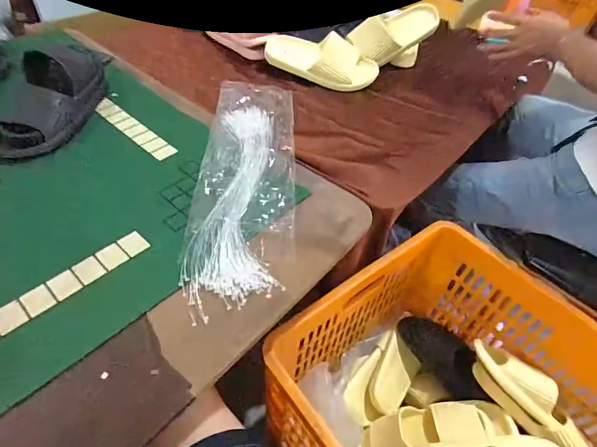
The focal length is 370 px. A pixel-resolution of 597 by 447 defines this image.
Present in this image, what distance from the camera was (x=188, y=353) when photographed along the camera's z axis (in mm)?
409

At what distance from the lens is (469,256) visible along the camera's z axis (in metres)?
0.748

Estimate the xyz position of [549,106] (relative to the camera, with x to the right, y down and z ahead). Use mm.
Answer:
(629, -294, 923)

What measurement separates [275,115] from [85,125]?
14.62 inches

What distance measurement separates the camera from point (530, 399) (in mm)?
648

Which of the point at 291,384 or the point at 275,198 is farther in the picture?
the point at 275,198

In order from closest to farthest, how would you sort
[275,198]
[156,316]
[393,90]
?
[156,316]
[275,198]
[393,90]

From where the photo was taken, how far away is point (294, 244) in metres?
0.511

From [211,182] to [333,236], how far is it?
218mm

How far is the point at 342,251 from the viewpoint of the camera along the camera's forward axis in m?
0.523

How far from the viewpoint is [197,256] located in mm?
489

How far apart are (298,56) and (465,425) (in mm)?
862

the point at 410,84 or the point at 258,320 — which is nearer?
the point at 258,320

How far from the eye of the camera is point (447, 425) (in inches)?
27.06

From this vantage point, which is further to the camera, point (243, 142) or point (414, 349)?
point (414, 349)

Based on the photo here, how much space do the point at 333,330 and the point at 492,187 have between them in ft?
1.445

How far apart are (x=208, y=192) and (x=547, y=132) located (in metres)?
0.853

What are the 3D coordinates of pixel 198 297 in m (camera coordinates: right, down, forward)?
(-0.123, 0.091, 0.454)

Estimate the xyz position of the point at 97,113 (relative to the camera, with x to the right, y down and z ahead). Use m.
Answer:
(-0.407, -0.222, 0.746)

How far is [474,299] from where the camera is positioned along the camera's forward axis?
791mm

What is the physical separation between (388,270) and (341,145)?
0.880 feet

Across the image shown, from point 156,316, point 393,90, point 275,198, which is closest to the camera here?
point 156,316

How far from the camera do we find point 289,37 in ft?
3.071
